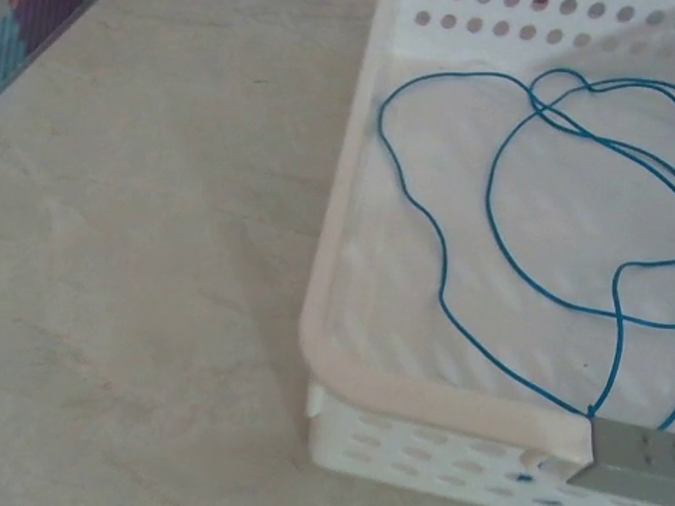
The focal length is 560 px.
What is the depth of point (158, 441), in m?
0.200
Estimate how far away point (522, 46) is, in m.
0.311
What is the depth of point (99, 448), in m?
0.198
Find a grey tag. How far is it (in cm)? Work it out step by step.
Location: (657, 452)
Opposite edges: (643, 500), (659, 429)
Size in pixels = sqrt((659 - 643)^2 + (500 - 429)^2) = 73 px
True size ≈ 1.5 cm
Depth = focal length * true size / size in pixels = 560 * 1.5 / 73 = 11.5 cm
